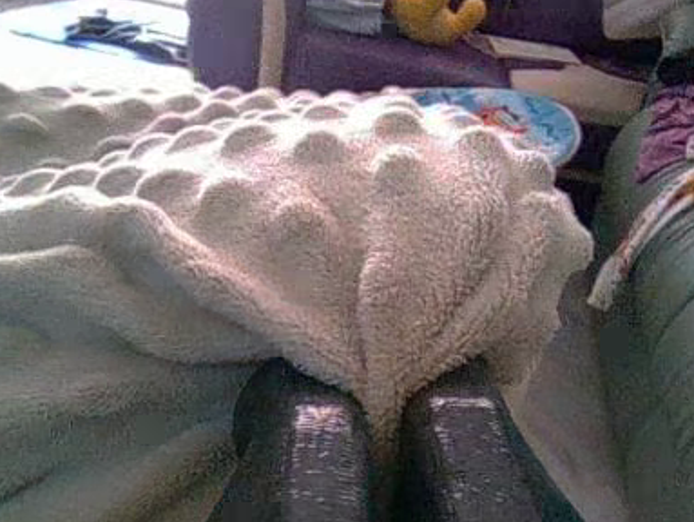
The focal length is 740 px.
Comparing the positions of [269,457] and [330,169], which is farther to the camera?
[330,169]

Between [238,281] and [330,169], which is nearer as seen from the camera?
[238,281]

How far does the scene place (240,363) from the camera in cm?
9.3

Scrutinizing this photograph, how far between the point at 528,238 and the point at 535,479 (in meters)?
0.038

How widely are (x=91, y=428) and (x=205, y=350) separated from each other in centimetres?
2.1

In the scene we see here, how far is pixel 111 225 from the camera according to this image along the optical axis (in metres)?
0.100

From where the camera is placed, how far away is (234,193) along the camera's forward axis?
0.104 metres

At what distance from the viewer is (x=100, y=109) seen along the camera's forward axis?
18.5cm

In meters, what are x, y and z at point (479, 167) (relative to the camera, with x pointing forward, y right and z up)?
(0.106, 0.018, 0.013)

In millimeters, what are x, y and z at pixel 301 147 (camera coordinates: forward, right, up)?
(117, -7, 17)

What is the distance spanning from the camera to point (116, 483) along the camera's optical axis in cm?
9.6

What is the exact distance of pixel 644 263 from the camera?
3.612ft

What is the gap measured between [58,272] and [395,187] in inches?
1.84

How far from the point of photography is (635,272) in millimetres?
1128

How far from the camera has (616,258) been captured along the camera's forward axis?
3.797 feet

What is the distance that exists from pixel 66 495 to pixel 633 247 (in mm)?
1141

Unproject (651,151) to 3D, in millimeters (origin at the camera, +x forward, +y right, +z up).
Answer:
(1230, 488, 174)

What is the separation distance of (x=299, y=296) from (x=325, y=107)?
69 mm

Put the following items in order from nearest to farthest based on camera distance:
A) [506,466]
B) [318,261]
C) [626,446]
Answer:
[506,466], [318,261], [626,446]

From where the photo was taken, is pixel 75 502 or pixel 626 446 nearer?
pixel 75 502

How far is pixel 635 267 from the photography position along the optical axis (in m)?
1.136

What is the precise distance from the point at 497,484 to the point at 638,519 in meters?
1.001

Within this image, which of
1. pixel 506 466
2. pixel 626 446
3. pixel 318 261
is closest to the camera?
pixel 506 466
